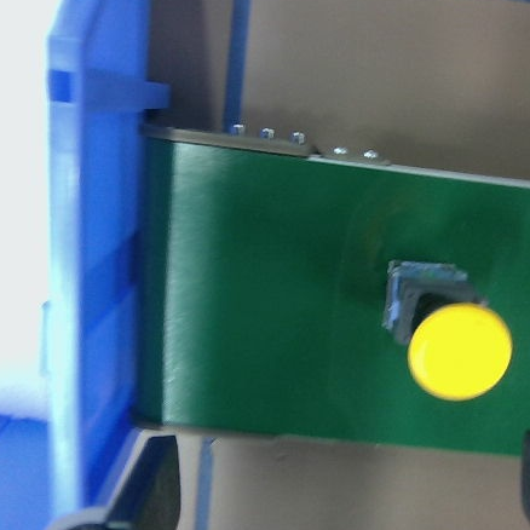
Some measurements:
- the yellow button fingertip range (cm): 8
